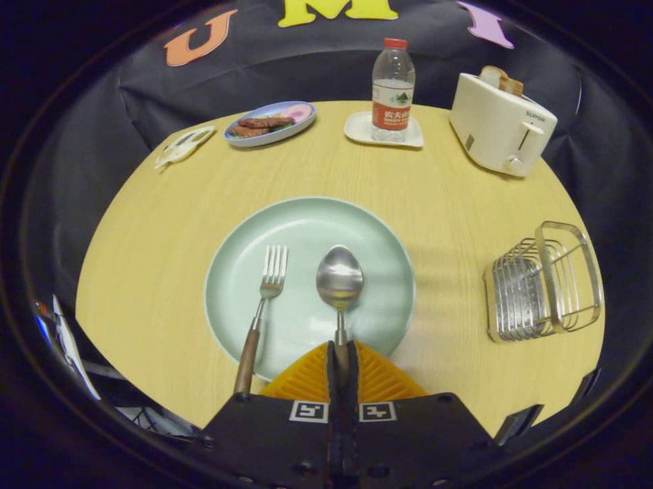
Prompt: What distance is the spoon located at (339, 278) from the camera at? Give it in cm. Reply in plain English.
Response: The spoon located at (339, 278) lies at roughly 18.2 cm from the camera.

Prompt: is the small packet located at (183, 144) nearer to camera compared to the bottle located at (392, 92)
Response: No.

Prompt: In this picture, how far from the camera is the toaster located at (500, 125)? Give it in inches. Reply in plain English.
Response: From the lens, the toaster located at (500, 125) is about 7.2 in away.

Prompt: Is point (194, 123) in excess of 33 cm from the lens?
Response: Yes.

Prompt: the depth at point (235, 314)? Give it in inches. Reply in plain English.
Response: Point (235, 314) lies at roughly 7.6 in from the camera.

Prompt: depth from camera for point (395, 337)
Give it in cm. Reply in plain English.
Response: The range from the camera to point (395, 337) is 15.6 cm.

